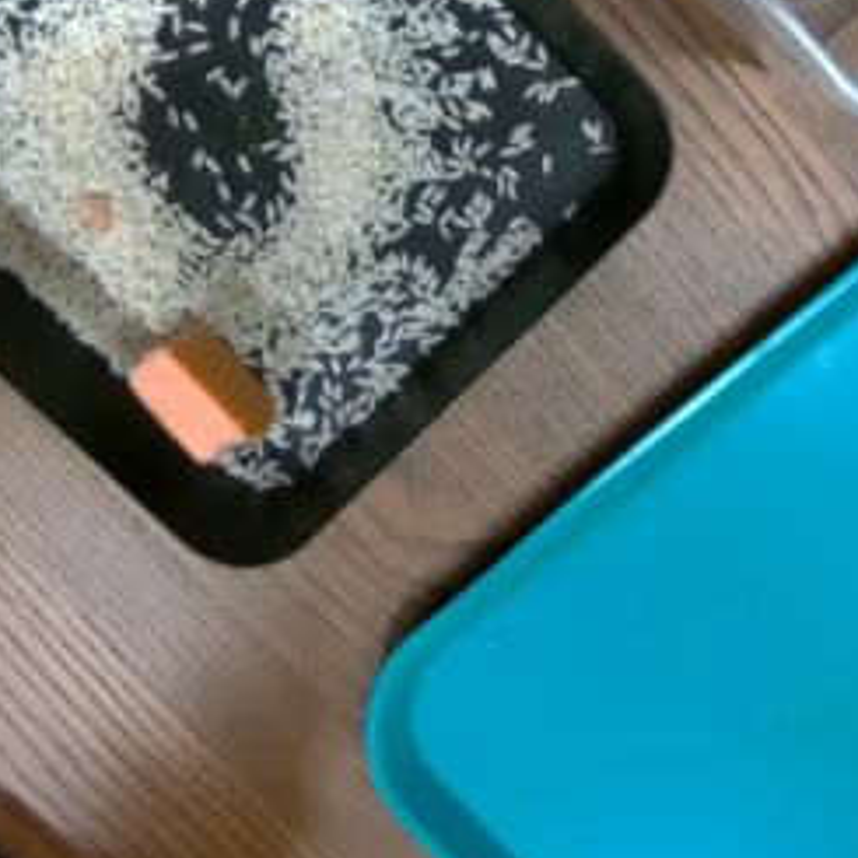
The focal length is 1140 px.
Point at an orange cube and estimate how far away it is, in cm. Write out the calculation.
Position in the image: (194, 383)
Edges: (159, 346), (244, 440)
Apparent size = sqrt((244 - 159)**2 + (440 - 346)**2) = 127 px
Real size ~ 3.6 cm
Distance = focal length * real size / apparent size = 1140 * 3.6 / 127 = 32.3 cm
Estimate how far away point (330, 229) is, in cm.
35.2
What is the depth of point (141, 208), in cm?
35.0
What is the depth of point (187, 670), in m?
0.38
